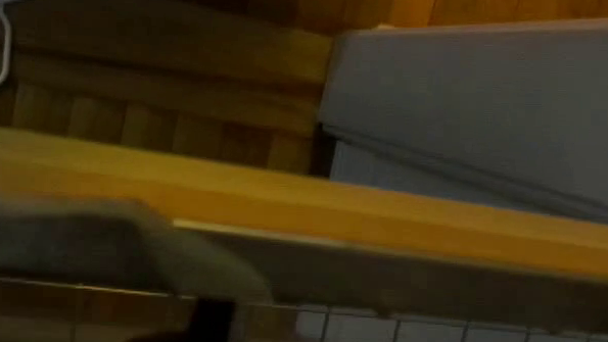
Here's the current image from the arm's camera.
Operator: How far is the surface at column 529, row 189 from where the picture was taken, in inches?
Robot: 23.7 in
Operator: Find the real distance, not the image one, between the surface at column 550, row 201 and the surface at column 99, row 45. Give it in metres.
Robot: 0.660 m
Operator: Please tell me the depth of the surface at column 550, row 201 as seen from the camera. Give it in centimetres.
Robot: 57.3 cm
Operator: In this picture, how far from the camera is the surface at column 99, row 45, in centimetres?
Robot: 100.7 cm
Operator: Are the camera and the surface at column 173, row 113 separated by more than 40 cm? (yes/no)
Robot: Yes
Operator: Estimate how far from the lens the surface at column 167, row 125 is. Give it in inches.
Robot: 41.7 in
